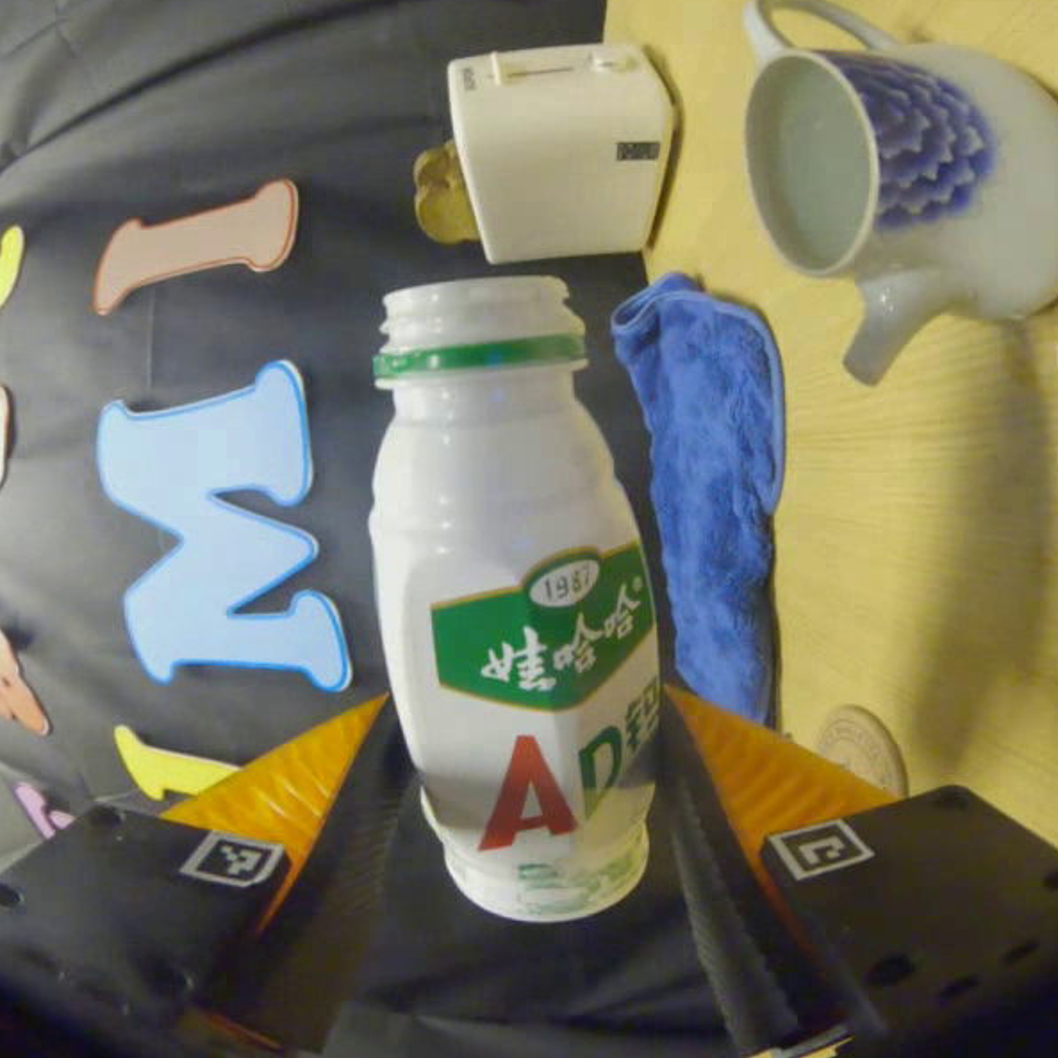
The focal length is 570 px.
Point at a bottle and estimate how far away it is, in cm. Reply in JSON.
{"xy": [512, 587], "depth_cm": 8.6}
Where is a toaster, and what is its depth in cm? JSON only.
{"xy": [557, 150], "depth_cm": 34.0}
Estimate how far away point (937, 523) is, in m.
0.179
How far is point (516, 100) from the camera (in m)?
0.308
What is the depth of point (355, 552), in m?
0.581
